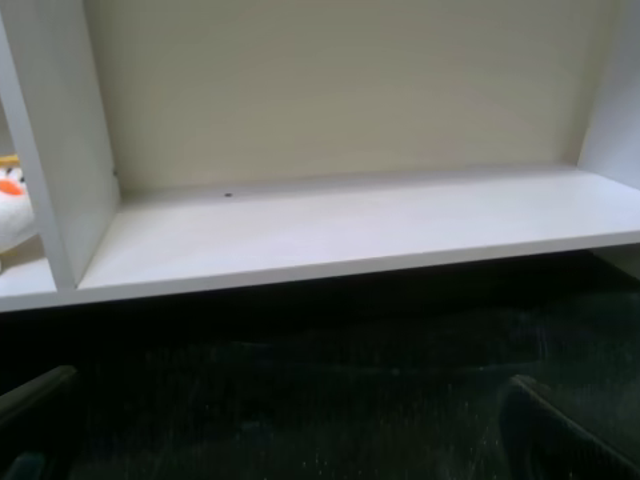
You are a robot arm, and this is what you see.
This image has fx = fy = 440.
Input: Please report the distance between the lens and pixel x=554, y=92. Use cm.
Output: Approx. 51.5 centimetres.
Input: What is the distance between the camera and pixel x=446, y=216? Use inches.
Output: Approx. 15.7 inches.
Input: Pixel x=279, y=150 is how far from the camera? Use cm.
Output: Approx. 46.9 centimetres.
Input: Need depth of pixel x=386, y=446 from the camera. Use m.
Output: Approx. 0.286 metres.
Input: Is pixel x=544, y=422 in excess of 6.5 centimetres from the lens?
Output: Yes.
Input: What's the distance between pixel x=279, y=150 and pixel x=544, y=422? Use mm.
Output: Approx. 416 millimetres.
